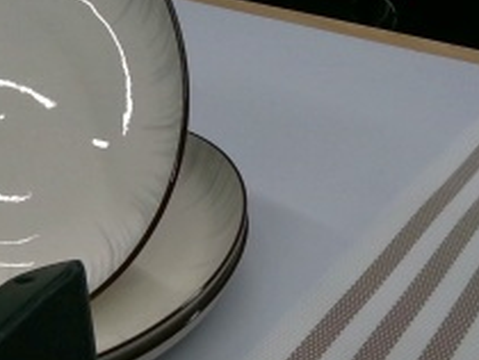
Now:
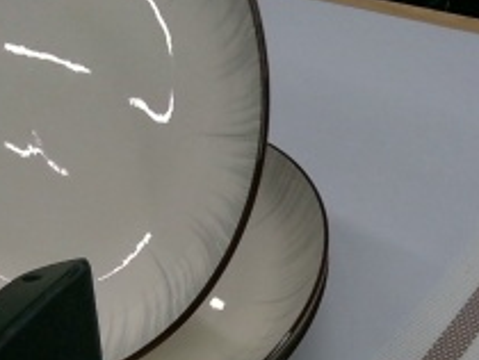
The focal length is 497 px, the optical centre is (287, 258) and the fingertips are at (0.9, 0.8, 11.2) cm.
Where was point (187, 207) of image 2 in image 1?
[127, 185]
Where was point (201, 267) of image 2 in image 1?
[138, 232]
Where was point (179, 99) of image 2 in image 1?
[125, 99]
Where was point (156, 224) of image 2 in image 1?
[101, 199]
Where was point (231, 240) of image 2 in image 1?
[160, 206]
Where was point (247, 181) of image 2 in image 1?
[172, 159]
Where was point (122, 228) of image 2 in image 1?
[72, 203]
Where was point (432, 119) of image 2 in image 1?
[351, 119]
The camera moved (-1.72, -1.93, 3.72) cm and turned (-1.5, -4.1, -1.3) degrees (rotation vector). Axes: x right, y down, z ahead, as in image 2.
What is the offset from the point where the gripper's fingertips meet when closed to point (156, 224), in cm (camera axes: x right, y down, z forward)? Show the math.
In image 1: (101, 199)
Lens distortion: small
With the camera's turn undone = (101, 199) rotated by (1.5, 4.1, 1.3) degrees = (141, 184)
Parallax in y = 184 - 224 = -40 px
Pixels from centre = 184 - 258 = -74 px
Depth = (focal length · move down - pixels from centre · move ahead) / parallax = (497 · (-1.93) - (-74) · 3.72) / (-40) = (-959.21 - (-275.28)) / (-40) = -683.93 / (-40) = 17.1 cm
Right of the camera = (x - centre x) · depth / focal length = (156 - 287) · 17.1 / 497 = -4.5 cm
Down from the camera = (y - centre y) · depth / focal length = (224 - 258) · 17.1 / 497 = -1.2 cm
Offset = (right, down, depth) - fingertips = (-4.5, -1.2, 17.1) - (0.9, 0.8, 11.2) = (-5.4, -2.0, 5.9) cm
Is that point where the fingertips would close? no
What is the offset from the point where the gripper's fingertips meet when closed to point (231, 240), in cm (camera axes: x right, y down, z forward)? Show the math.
In image 1: (160, 206)
Lens distortion: small
With the camera's turn undone = (160, 206) rotated by (1.5, 4.1, 1.3) degrees = (198, 191)
Parallax in y = 191 - 240 = -49 px
Pixels from centre = 191 - 258 = -67 px
Depth = (focal length · move down - pixels from centre · move ahead) / parallax = (497 · (-1.93) - (-67) · 3.72) / (-49) = (-959.21 - (-249.24)) / (-49) = -709.97 / (-49) = 14.5 cm
Right of the camera = (x - centre x) · depth / focal length = (231 - 287) · 14.5 / 497 = -1.6 cm
Down from the camera = (y - centre y) · depth / focal length = (240 - 258) · 14.5 / 497 = -0.5 cm
Offset = (right, down, depth) - fingertips = (-1.6, -0.5, 14.5) - (0.9, 0.8, 11.2) = (-2.5, -1.3, 3.3) cm
Is that point where the fingertips would close? no
